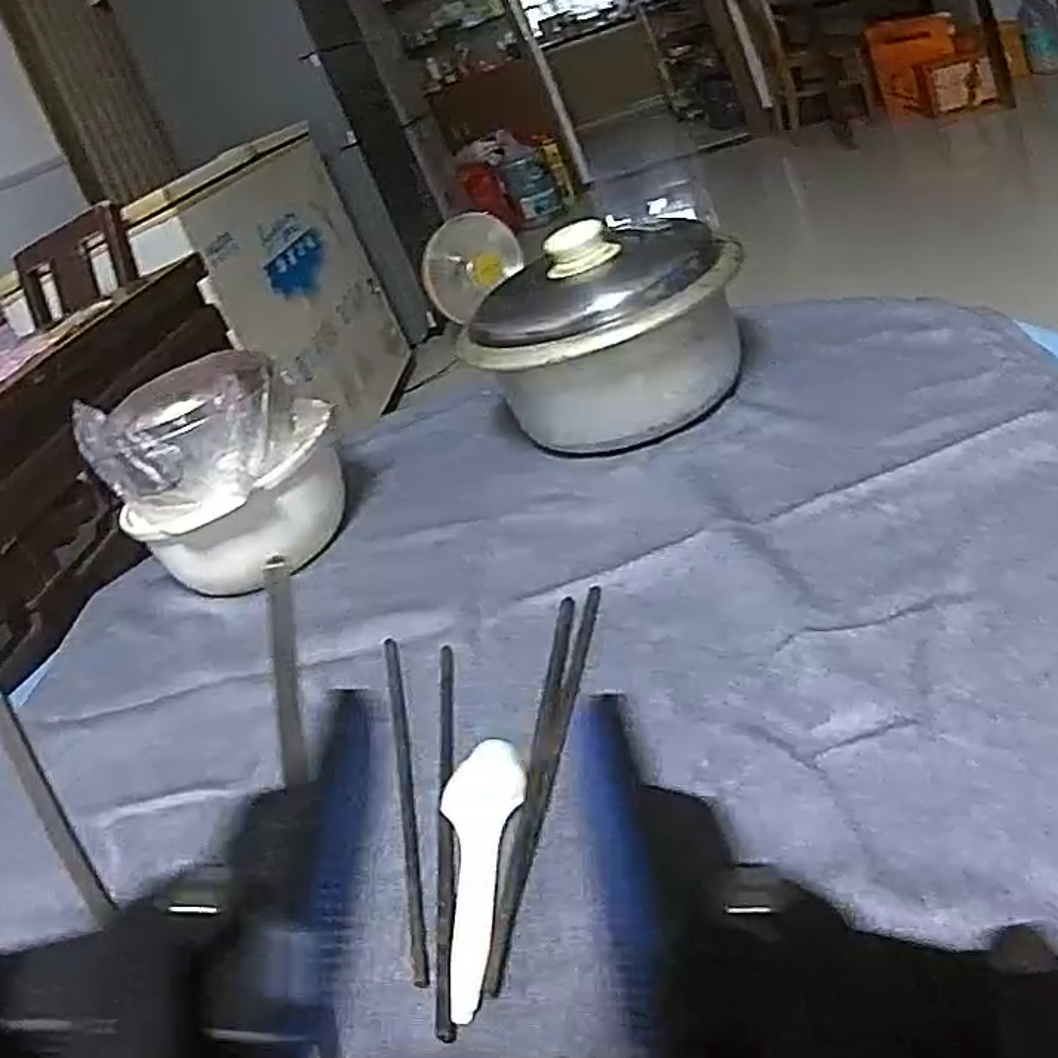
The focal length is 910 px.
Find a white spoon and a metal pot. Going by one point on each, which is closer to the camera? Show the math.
White spoon: pixel (488, 787), depth ≈ 39.3 cm
Metal pot: pixel (611, 345), depth ≈ 57.2 cm
Depths: 39.3 < 57.2
Closer: white spoon
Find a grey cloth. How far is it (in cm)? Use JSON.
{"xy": [956, 652], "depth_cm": 35.1}
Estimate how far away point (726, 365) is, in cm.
62.7
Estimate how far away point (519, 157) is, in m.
4.266
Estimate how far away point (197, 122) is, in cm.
294.8
